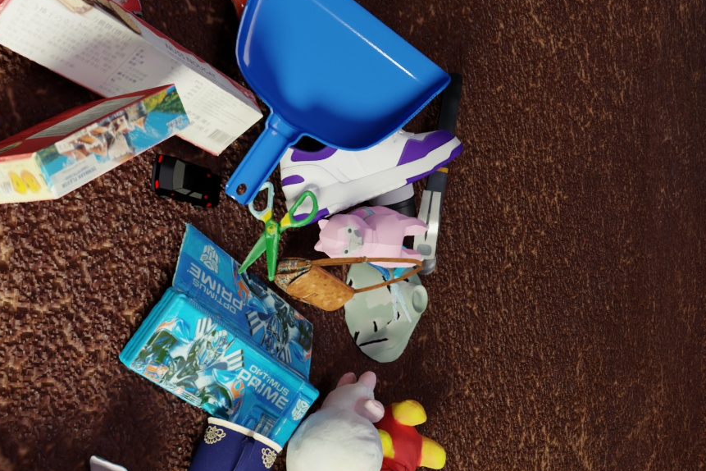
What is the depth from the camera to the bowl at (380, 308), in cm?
105.5
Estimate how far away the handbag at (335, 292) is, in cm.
86.8
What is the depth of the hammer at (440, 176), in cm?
112.5
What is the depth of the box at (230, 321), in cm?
83.1
